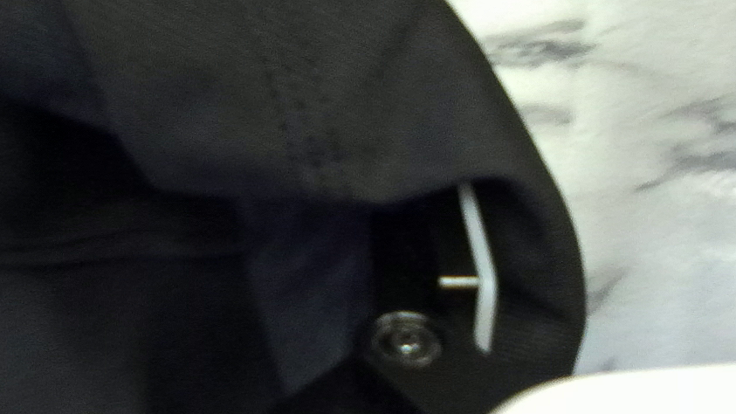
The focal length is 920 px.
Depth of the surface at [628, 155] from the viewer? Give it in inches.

About 11.2 in

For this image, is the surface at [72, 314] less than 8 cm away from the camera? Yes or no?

No

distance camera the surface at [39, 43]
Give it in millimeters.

About 123 mm

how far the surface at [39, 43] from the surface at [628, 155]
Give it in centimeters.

About 20.4 cm

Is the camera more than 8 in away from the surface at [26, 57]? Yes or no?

No

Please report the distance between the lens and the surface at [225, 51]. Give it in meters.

About 0.124 m

